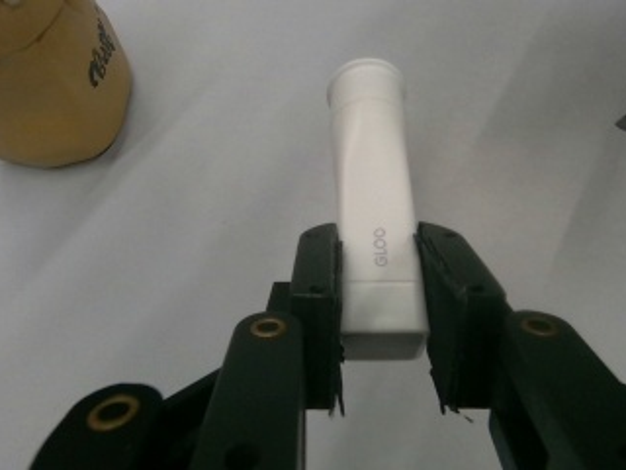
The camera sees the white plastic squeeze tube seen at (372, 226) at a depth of 0.09m.
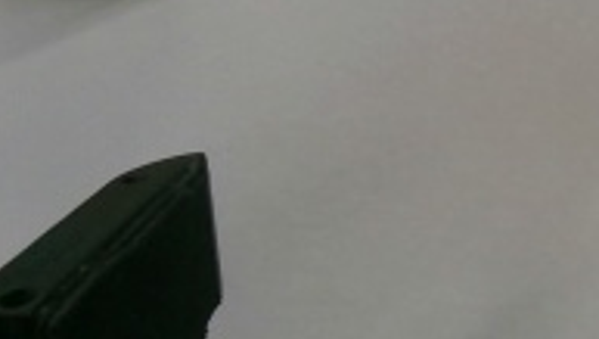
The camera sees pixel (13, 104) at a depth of 0.24m.
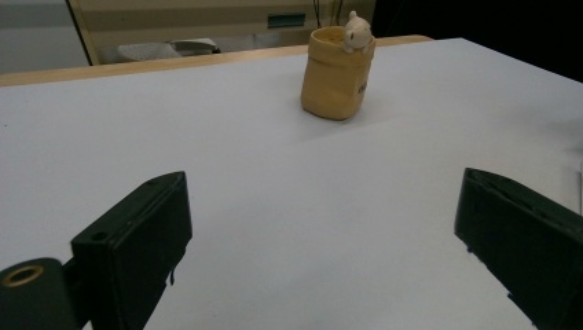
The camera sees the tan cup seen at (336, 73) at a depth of 0.30m.
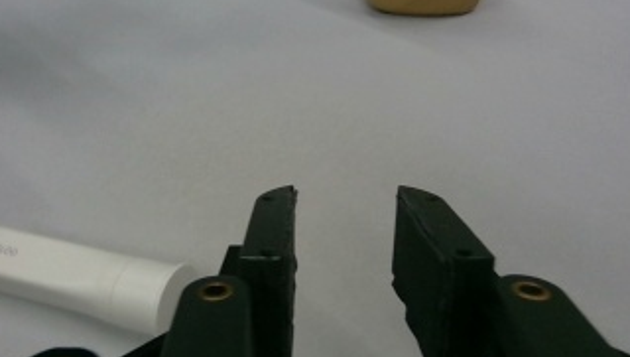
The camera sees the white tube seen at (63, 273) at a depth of 0.14m.
